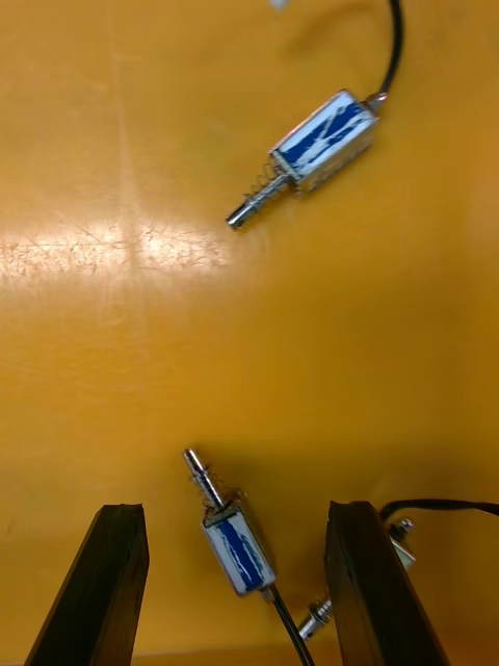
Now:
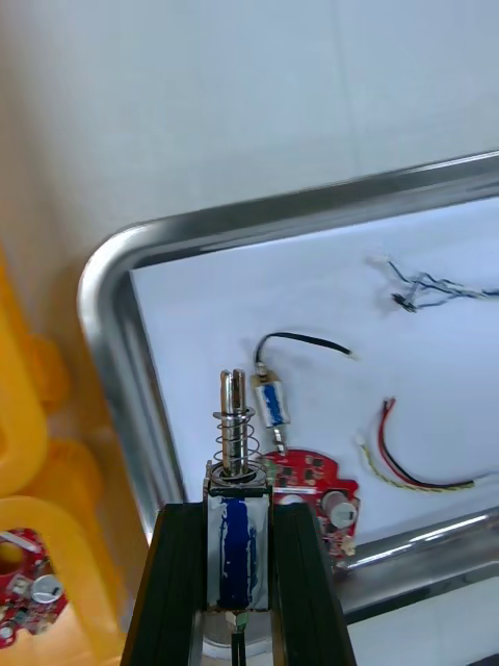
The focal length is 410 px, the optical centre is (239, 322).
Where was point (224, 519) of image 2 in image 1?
moved
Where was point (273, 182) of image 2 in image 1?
out of view
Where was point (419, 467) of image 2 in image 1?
out of view
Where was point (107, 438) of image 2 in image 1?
out of view
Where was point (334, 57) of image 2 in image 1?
out of view
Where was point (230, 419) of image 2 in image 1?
moved
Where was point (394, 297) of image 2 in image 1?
out of view
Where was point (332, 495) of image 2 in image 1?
out of view
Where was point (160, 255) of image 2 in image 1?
out of view
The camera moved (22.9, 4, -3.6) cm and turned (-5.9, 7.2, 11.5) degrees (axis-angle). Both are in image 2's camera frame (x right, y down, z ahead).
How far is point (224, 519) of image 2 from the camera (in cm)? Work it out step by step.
In image 1: it moved, so can't triangulate
Depth ≈ 8.9 cm
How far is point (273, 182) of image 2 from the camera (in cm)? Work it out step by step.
In image 1: out of view, so can't triangulate
Depth ≈ 21.9 cm
